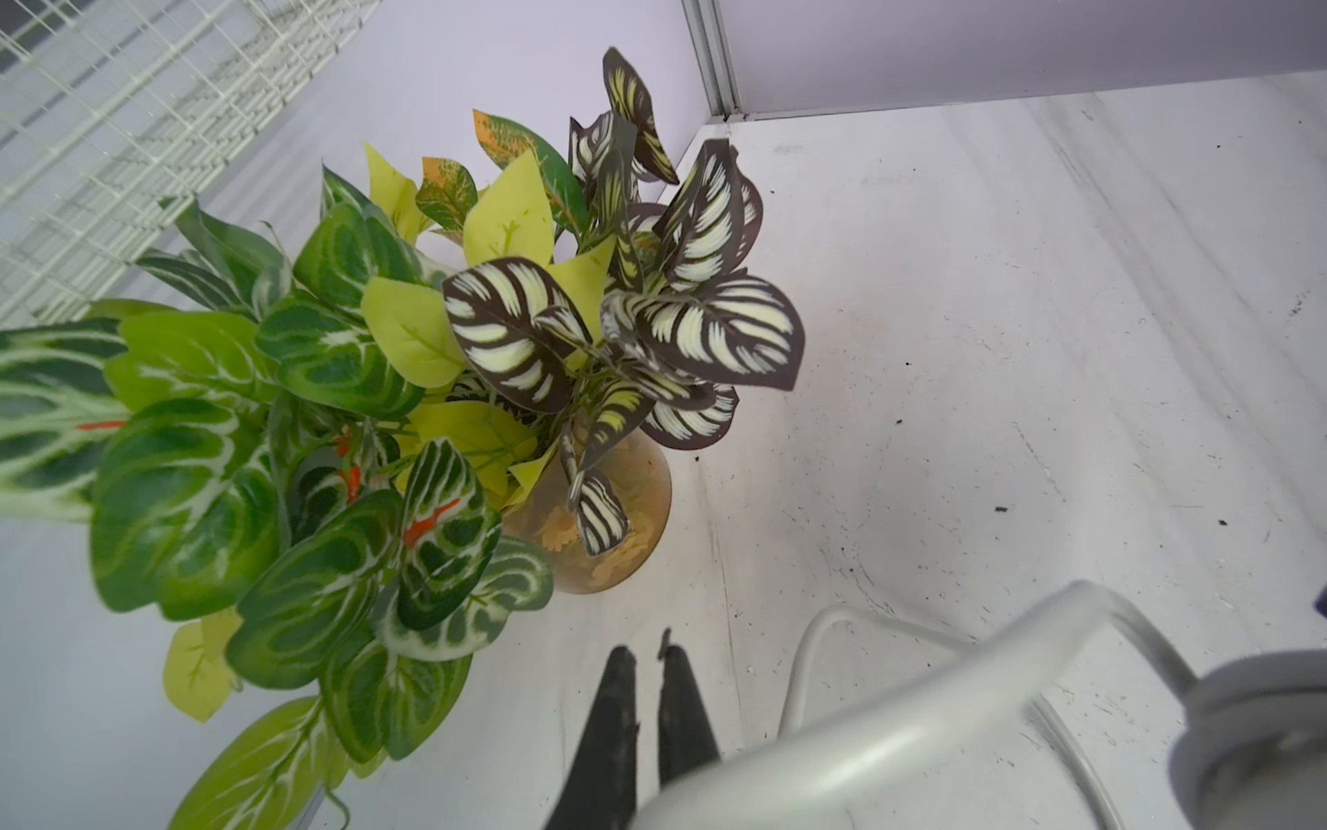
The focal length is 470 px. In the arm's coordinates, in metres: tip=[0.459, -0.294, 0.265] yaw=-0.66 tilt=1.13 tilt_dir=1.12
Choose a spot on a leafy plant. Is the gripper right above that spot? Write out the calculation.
Leafy plant: pixel (292, 445)
Going straight down, the gripper lands at: (653, 672)
Error right in the image ≈ -0.115 m
Error up in the image ≈ 0.063 m
Image right, in the arm's axes = (cos(yaw), sin(yaw)) = (cos(-0.66), sin(-0.66)) = (0.790, -0.613)
Image up, in the arm's axes = (-sin(yaw), cos(yaw)) = (0.613, 0.790)
Move = error right × image right + error up × image up = -0.115 × (0.790, -0.613) + 0.063 × (0.613, 0.790) = (-0.052, 0.120) m
Target = tip + move = (0.459, -0.294) + (-0.052, 0.120) = (0.407, -0.174) m
Distance to move = √((-0.052)² + 0.120²) = 0.131 m
Lined up (within 0.02 m)? 0.131 ≥ 0.02, so no
